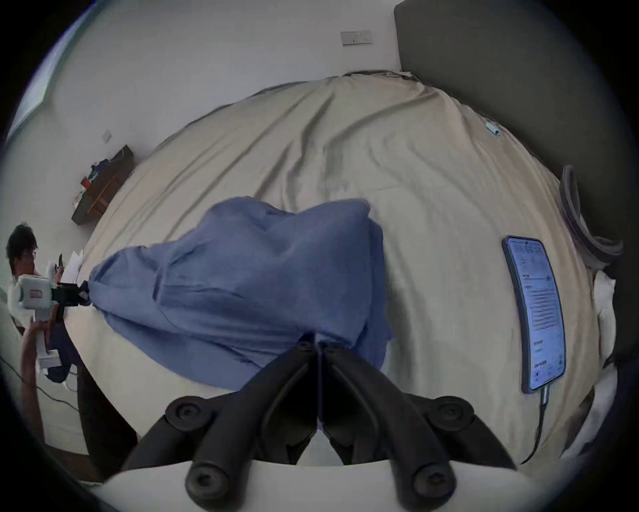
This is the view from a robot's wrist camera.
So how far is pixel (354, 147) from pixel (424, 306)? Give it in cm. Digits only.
25.4
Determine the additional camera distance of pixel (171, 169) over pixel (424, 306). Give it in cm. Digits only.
30.9
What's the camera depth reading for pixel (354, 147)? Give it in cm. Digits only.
26.8
